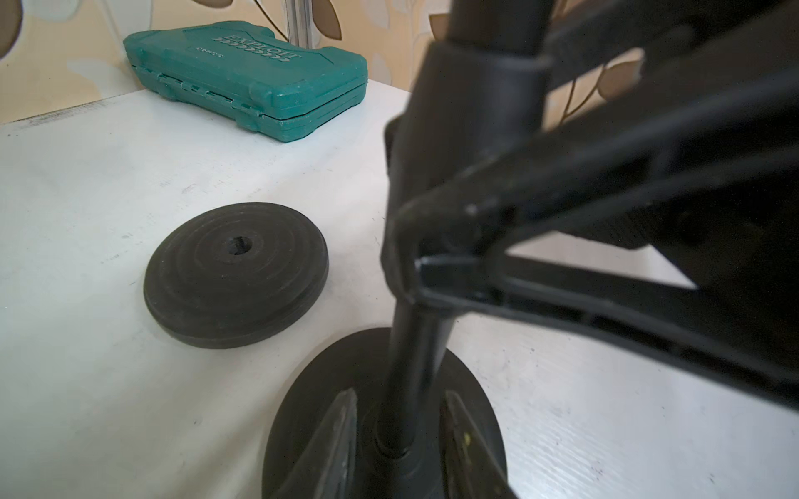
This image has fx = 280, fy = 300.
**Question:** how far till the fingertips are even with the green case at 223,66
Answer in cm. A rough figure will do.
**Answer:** The green case at 223,66: 29 cm.

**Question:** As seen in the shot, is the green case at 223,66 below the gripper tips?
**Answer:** No.

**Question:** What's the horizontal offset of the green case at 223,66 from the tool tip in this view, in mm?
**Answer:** 191 mm left, more or less.

